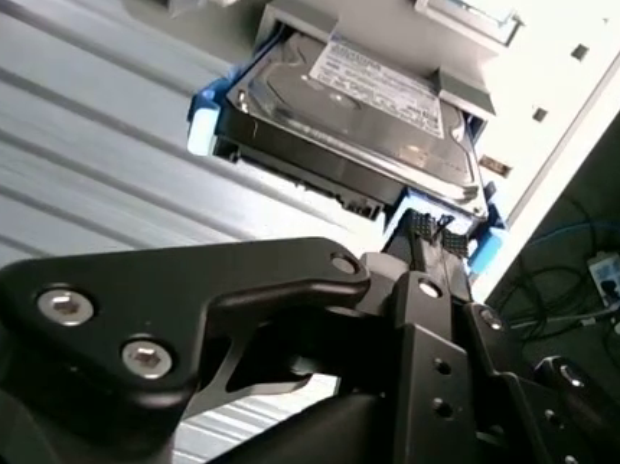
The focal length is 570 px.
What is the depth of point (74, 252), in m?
0.398
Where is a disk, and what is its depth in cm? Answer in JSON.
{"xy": [366, 100], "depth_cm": 23.4}
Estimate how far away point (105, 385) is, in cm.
6.6
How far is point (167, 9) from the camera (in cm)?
26.9
